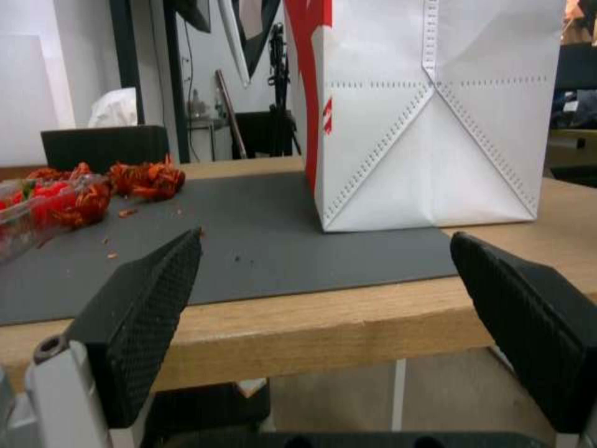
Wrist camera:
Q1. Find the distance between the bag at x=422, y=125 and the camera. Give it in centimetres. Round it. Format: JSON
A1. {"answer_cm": 26}

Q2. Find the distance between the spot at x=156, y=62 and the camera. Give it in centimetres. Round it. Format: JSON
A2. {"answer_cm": 110}

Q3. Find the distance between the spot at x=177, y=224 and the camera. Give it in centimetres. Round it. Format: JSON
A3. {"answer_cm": 33}

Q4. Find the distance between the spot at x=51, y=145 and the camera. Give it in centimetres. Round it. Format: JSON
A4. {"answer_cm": 65}

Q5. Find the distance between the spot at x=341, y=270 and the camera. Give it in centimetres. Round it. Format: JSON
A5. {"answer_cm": 21}

